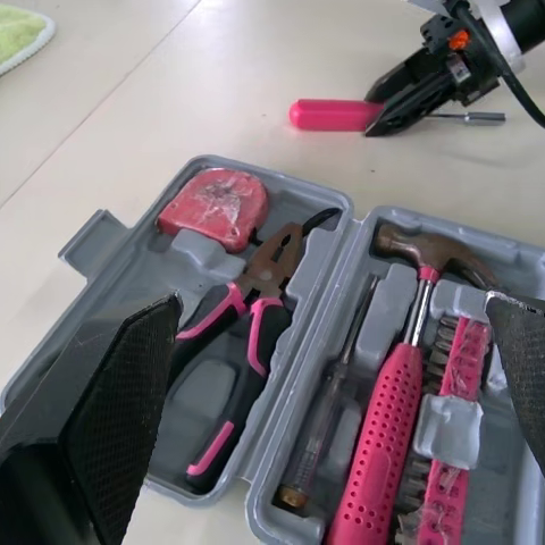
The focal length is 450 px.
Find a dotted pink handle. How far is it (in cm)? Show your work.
Position in the image: (362, 519)
Edges: (358, 441), (406, 456)
Size in the image = sqrt((406 - 358)**2 + (456 - 441)**2) = 50 px
Physical size ~ 2.2 cm
Depth = focal length * physical size / size in the image = 450 * 2.2 / 50 = 19.8 cm
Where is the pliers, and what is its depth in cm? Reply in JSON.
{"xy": [245, 307], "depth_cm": 25.0}
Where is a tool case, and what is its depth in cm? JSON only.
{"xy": [137, 263], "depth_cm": 27.0}
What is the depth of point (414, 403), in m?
0.22
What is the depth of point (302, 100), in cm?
35.5
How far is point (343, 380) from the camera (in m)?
0.23
